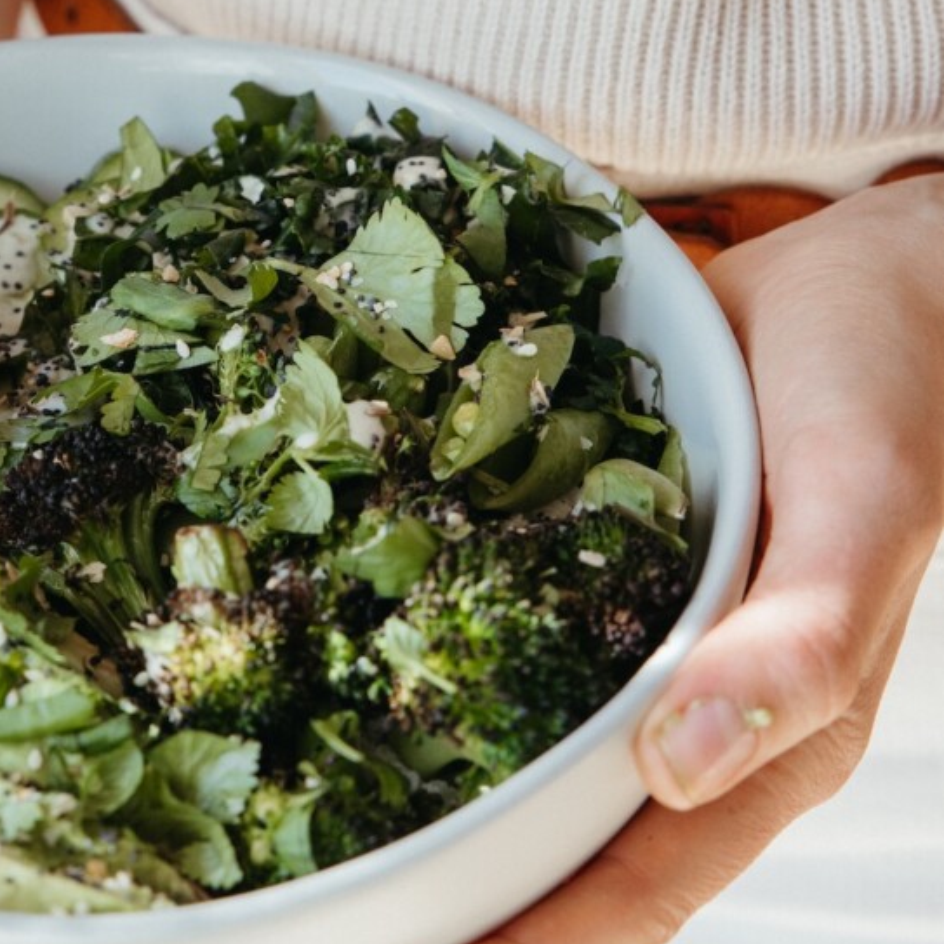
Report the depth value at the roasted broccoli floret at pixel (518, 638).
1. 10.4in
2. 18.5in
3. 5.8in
2. 18.5in
